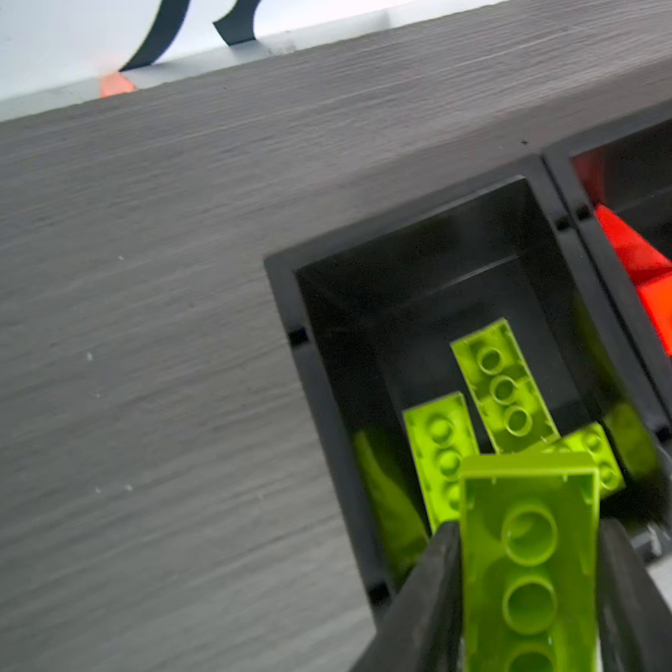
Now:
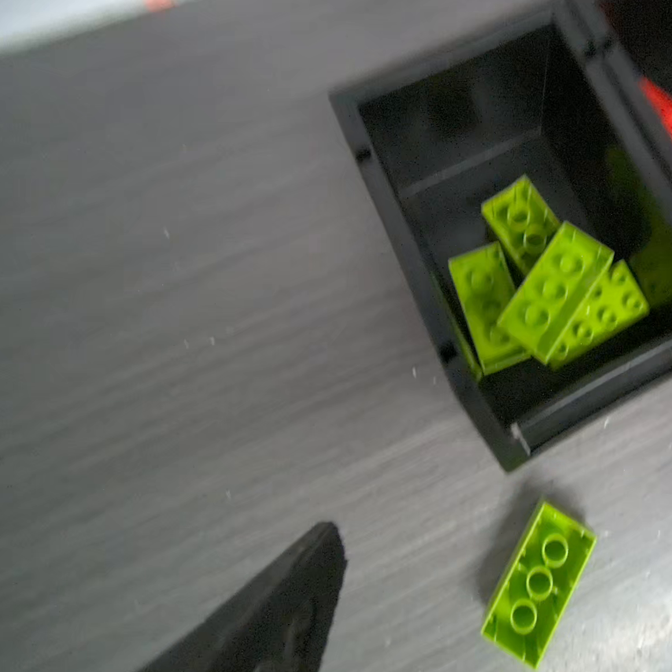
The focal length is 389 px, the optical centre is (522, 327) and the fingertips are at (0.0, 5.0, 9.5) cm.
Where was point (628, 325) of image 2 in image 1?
[605, 496]
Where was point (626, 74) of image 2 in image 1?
[600, 245]
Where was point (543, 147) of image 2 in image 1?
[522, 270]
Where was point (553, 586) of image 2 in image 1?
out of view
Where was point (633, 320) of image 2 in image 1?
[610, 492]
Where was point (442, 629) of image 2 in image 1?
out of view
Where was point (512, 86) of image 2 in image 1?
[488, 221]
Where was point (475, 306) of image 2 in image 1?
[430, 452]
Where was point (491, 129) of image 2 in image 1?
[469, 252]
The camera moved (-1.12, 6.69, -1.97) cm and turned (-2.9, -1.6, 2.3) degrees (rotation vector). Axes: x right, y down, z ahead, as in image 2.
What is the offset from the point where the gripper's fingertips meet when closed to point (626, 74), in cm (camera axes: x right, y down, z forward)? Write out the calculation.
In image 1: (600, 245)
Lens distortion: small
Without the rotation = (600, 245) rotated by (2.9, 1.6, -2.3) degrees = (609, 220)
Disparity in y = 220 - 74 = 146 px
Pixels from centre = 220 - 327 = -107 px
Depth = (focal length * move down - pixels from centre * move ahead) / disparity = (389 * 6.69 - (-107) * (-1.97)) / 146 = (2602.41 - 210.79) / 146 = 2391.62 / 146 = 16.4 cm
Right of the camera: about 4.3 cm
Down from the camera: about -10.0 cm
Offset = (right, down, depth) - fingertips = (4.3, -10.0, 16.4) - (0.0, 5.0, 9.5) = (4.3, -15.0, 6.9) cm
Between the fingers? no
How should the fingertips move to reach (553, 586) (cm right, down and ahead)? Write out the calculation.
In image 1: out of view, so can't triangulate
Estimated depth: about 19.1 cm
Right of the camera: about 1.5 cm
Down from the camera: about 11.9 cm
Offset = (right, down, depth) - fingertips = (1.5, 11.9, 19.1) - (0.0, 5.0, 9.5) = (1.5, 6.9, 9.6) cm
Between the fingers? no
